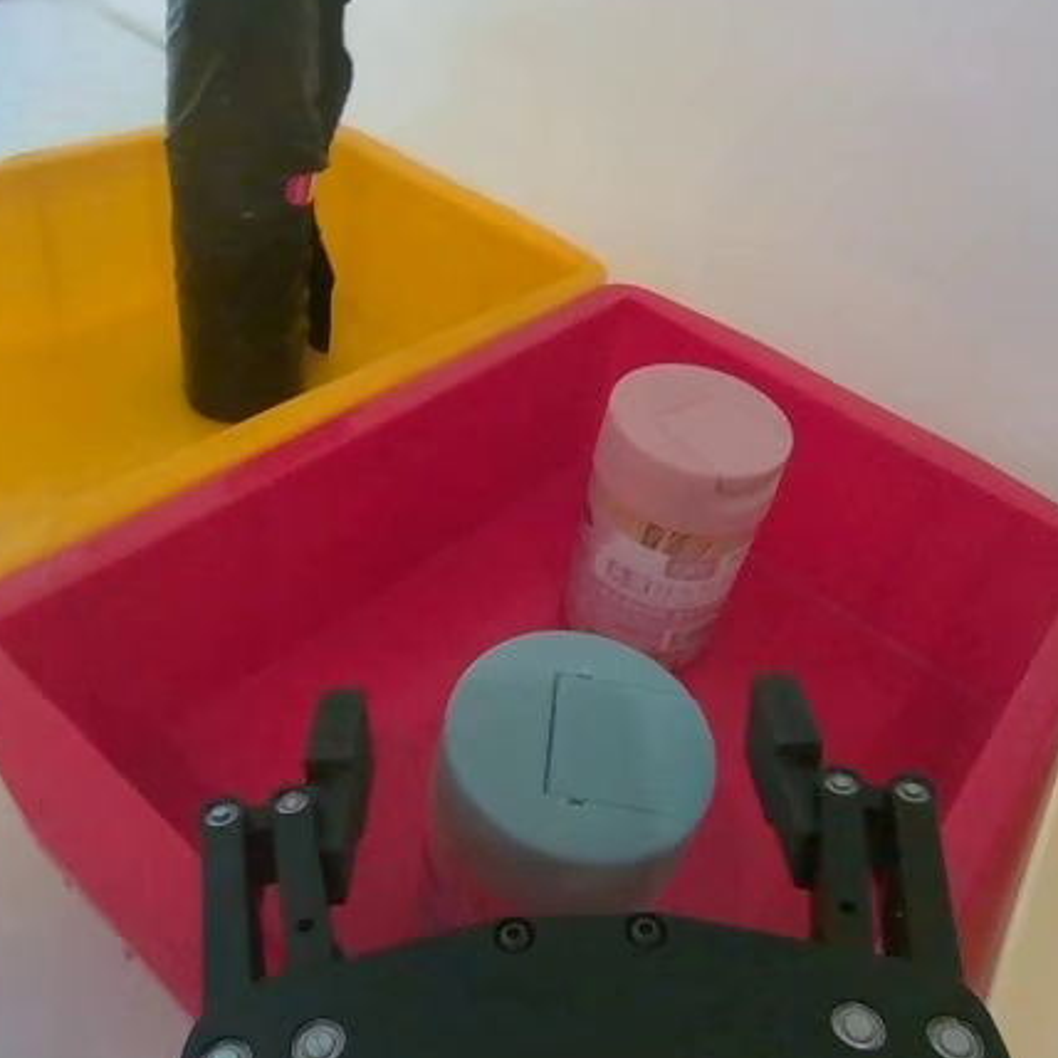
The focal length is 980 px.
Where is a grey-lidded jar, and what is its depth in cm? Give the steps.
Position in the image: (554, 812)
Edge pixels: (436, 771), (715, 771)
Size in the image = 715 − 436 = 279 px
Physical size ≈ 4.8 cm
Depth = focal length × physical size ÷ size in the image = 980 × 4.8 ÷ 279 = 16.9 cm
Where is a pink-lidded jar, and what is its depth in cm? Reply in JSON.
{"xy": [683, 515], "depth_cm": 24.4}
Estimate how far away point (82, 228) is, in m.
0.331
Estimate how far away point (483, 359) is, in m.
0.280
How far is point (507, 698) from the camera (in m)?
0.172
